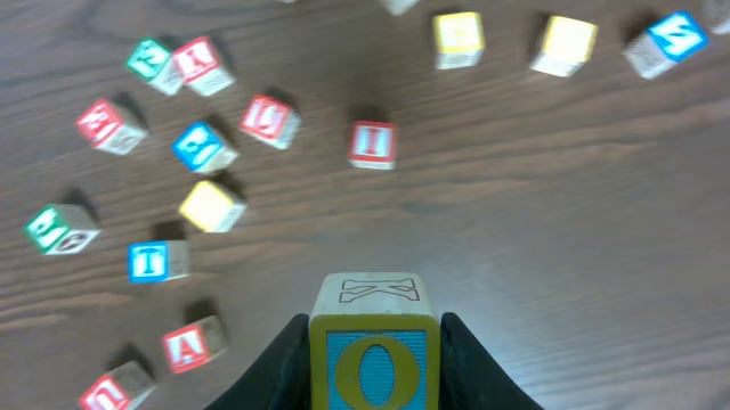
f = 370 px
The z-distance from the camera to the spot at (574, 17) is 0.301 m.
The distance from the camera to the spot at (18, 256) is 0.322 m.
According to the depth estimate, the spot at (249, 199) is 0.311 m from the camera.
